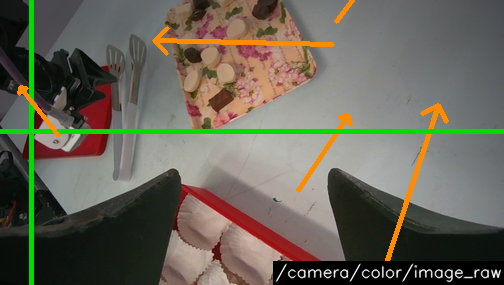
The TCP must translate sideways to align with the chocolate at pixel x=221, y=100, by 5.1 centimetres to the left.
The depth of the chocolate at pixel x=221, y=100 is 40.7 centimetres.
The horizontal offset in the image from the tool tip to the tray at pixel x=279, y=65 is 4.1 centimetres to the right.
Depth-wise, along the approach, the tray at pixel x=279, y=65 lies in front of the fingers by 26.5 centimetres.
